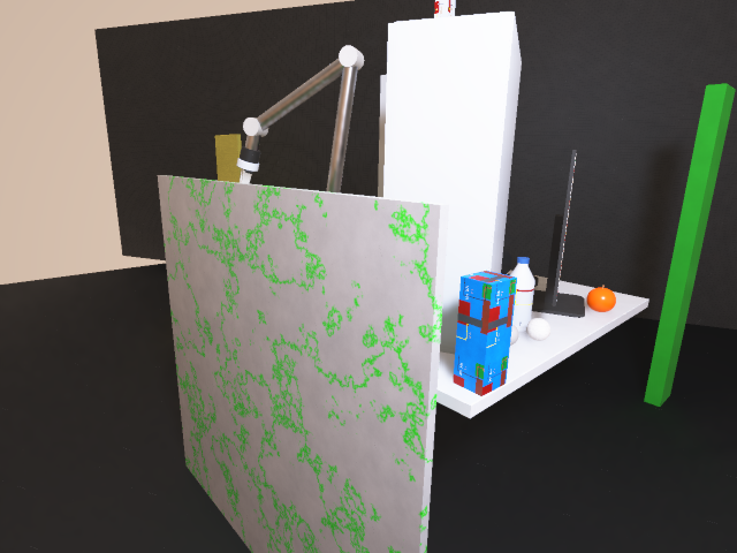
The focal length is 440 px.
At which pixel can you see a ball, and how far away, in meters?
[538, 330], 1.077 meters

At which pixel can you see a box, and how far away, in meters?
(484, 331), 0.807 meters

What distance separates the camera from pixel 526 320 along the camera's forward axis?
3.820ft

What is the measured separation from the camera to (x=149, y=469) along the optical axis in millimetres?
1710

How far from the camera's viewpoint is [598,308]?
4.292ft

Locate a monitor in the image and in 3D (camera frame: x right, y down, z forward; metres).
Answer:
(564, 301), at (0.624, 0.079, 1.400)

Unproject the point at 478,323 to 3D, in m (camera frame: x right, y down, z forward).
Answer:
(0.203, 0.086, 0.814)

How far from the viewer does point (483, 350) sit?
32.10 inches

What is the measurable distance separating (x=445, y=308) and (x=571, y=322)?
47.2 cm

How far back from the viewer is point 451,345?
1.016 metres

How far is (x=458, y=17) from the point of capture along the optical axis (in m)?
0.855

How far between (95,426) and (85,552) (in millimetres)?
742

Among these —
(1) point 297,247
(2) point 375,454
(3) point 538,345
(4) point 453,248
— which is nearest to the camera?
(2) point 375,454

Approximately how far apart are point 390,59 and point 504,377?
69.3 cm

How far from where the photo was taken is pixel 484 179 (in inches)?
35.73

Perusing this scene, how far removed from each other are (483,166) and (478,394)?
17.93 inches

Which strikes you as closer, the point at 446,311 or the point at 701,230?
the point at 446,311

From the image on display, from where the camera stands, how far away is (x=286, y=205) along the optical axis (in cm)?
90.7

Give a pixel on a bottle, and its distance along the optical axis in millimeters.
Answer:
[523,294], 1142 millimeters

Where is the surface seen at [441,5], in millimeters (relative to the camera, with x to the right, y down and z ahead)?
(184, -682, 1107)

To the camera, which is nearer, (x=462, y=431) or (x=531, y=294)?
(x=531, y=294)
